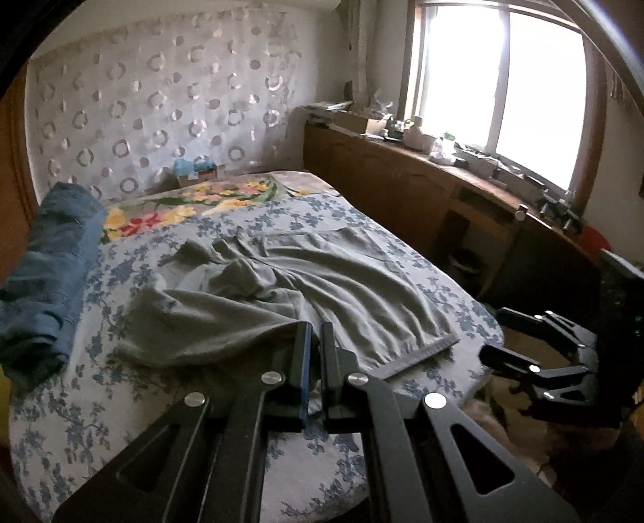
1.1 m: is pixel (294, 97) farther than that from the camera? Format: JSON -> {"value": true}
How far does pixel (161, 303) lie from the point of view of this shot in m? Format: JSON -> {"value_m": 0.22}
Judging from the image, how far is pixel (161, 303) from pixel (373, 148) in m? Format: JSON -> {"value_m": 1.62}
Pixel (284, 132) to pixel (294, 97), how far in m? Format: JSON -> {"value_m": 0.34}
Depth reading at pixel (152, 169) in m? Format: JSON -> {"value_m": 1.49}
